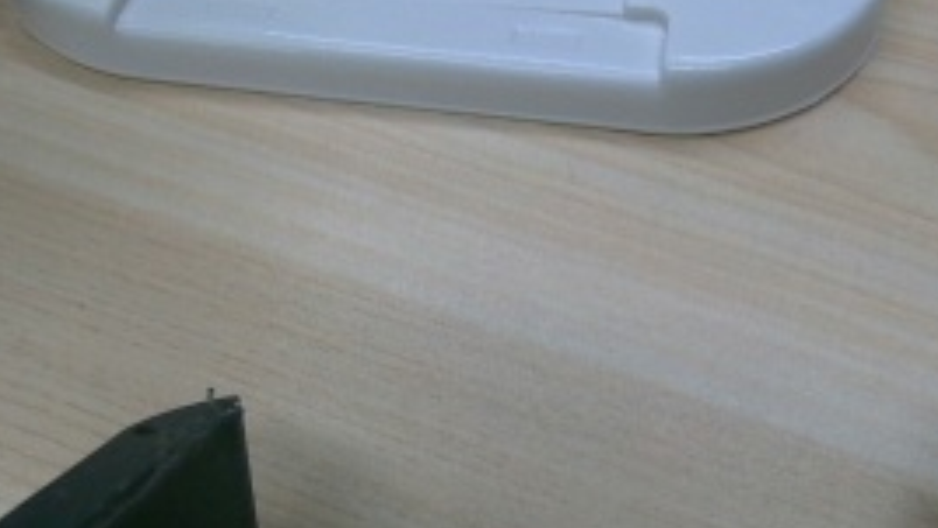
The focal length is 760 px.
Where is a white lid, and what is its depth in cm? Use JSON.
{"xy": [656, 43], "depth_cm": 12.5}
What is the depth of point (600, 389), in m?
0.109
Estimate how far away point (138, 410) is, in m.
0.108
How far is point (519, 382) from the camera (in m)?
0.109
